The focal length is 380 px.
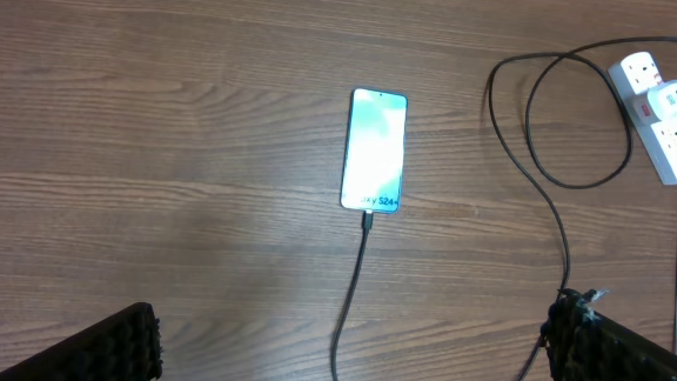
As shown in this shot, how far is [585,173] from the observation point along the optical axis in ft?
1.818

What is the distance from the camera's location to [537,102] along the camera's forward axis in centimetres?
55.2

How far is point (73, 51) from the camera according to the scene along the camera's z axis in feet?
1.469

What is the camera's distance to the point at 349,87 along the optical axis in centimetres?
50.3

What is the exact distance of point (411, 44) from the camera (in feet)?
1.724

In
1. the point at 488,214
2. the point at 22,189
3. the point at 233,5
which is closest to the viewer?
the point at 22,189

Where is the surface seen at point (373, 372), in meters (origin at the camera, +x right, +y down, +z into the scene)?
(0.043, 0.225, 0.473)

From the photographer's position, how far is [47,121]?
435 millimetres

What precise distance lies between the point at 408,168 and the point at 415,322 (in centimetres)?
19.9

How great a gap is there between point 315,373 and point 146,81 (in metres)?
0.406

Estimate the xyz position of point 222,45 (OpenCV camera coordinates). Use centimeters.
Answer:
(-14.5, -18.2, 47.9)

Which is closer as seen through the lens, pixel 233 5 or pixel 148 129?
pixel 148 129

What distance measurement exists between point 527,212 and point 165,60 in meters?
0.516

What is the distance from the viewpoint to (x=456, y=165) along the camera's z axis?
519 millimetres

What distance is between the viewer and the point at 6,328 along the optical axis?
409 mm

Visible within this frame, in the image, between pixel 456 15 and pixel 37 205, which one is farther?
pixel 456 15

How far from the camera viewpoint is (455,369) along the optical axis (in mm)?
491

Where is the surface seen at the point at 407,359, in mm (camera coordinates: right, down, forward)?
(87, 213, 482)

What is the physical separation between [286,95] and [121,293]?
11.86 inches

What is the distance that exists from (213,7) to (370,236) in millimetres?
353

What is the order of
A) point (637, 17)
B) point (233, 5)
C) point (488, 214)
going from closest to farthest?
point (233, 5) < point (488, 214) < point (637, 17)

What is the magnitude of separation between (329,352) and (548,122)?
442mm

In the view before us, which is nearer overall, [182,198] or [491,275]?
[182,198]
